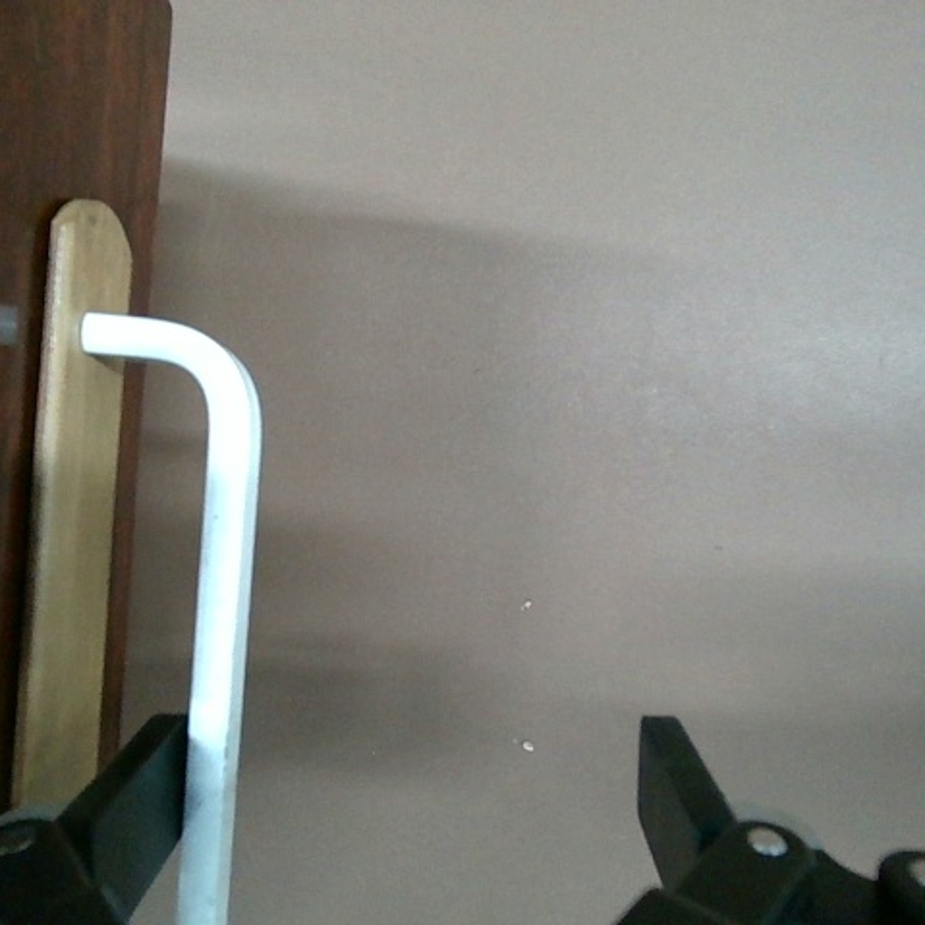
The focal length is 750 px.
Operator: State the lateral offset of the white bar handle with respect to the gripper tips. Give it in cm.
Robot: 5.7 to the left
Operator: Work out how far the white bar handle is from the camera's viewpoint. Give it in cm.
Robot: 14.0
